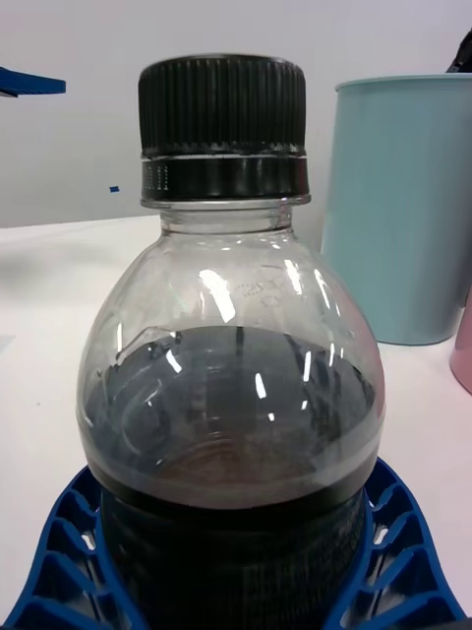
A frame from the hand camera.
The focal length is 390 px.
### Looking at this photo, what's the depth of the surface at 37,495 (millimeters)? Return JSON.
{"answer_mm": 203}

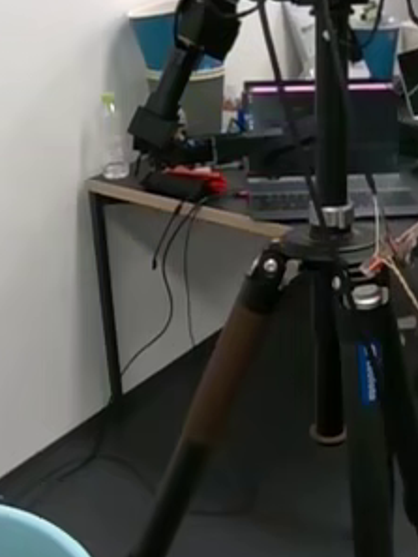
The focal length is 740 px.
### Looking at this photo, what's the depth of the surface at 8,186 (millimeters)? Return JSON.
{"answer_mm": 1679}

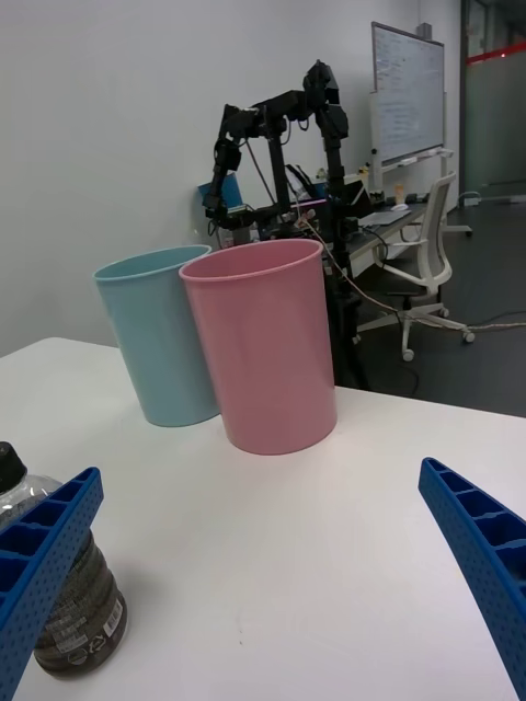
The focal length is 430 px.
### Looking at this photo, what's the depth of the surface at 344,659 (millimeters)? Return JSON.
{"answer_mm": 291}

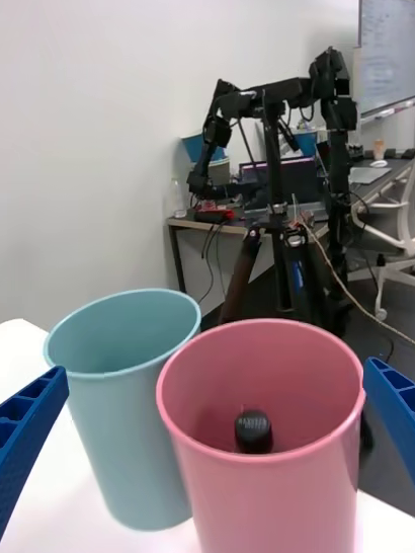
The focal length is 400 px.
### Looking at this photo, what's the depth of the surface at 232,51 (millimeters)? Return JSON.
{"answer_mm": 2180}

